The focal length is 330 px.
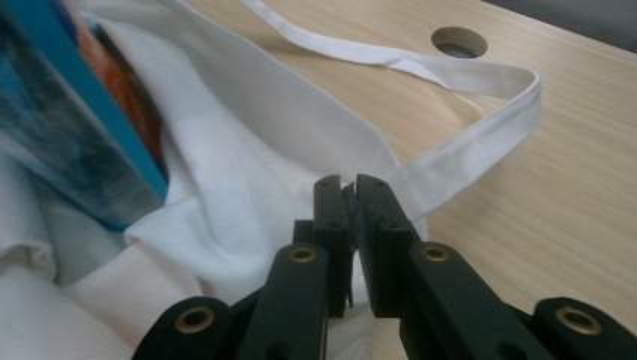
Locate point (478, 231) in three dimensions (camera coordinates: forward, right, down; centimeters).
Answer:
(19.2, 9.5, 3.1)

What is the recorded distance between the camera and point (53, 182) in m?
0.15

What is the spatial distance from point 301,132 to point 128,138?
97 millimetres

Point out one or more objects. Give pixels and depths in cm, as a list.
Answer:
- strap (487, 75): 24.7 cm

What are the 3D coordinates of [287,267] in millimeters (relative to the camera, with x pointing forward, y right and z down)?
(66, -6, 18)

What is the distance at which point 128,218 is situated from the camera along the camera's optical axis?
173 millimetres

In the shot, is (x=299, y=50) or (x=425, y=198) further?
(x=299, y=50)

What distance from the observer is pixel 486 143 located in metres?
0.14

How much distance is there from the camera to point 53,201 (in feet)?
0.56

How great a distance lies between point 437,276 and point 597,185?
0.725 ft

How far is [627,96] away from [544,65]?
65 millimetres

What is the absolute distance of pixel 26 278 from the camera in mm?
138

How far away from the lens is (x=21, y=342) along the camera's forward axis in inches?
4.88

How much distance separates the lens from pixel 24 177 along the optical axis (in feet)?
0.54

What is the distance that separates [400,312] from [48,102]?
13.2 centimetres

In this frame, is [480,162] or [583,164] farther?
[583,164]

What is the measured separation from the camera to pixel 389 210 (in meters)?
0.08

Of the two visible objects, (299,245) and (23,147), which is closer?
(299,245)
